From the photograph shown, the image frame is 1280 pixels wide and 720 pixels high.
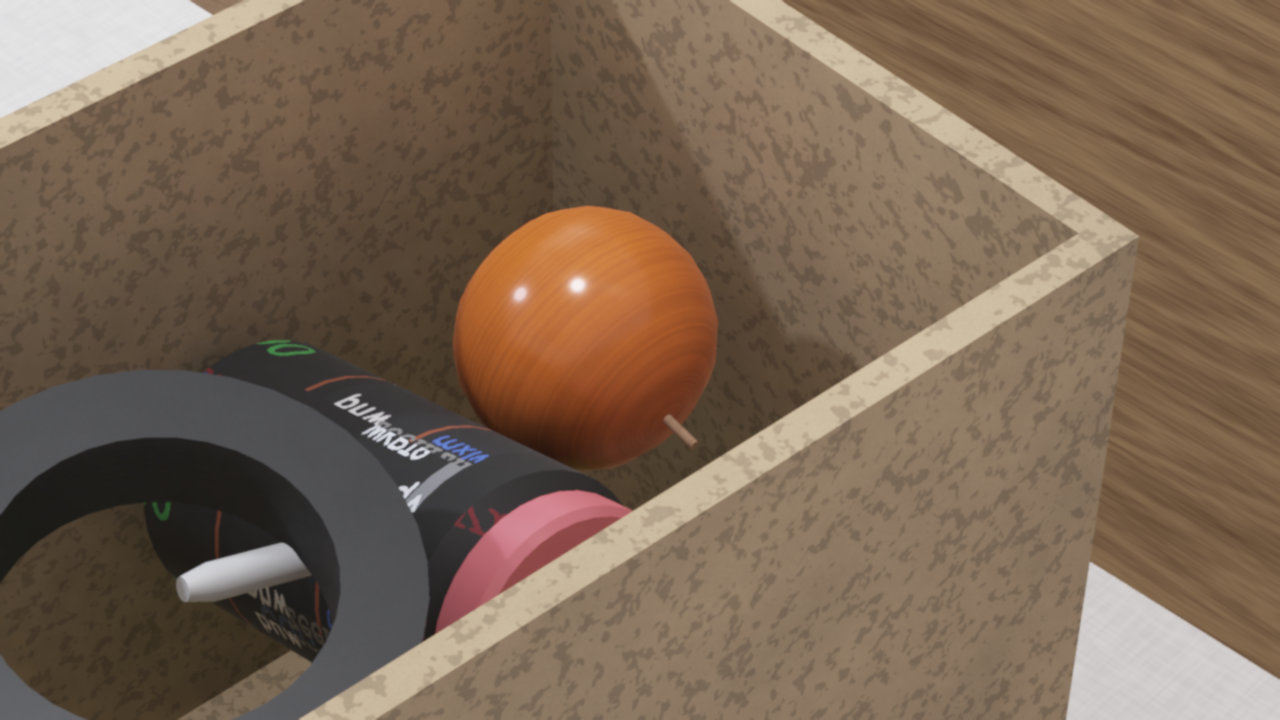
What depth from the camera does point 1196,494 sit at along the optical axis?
1.355 m

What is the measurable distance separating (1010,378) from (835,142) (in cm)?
9.0

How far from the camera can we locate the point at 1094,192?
1305 mm

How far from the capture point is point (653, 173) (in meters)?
0.845

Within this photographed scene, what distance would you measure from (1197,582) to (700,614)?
74.2 cm

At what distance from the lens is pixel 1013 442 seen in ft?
2.400

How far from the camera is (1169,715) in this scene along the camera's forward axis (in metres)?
0.908

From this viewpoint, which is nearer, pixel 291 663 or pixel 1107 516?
pixel 291 663

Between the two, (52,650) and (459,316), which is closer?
(459,316)

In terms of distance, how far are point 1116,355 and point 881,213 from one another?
0.069 metres

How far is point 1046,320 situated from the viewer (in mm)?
712

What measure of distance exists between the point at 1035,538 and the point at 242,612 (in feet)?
0.637

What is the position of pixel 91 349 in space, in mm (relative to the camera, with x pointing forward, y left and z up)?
(795, 134, 3)

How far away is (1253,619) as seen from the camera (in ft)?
4.494

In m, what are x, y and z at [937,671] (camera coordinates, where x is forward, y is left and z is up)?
(0.766, -0.070, -0.073)

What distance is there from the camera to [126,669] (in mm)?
872
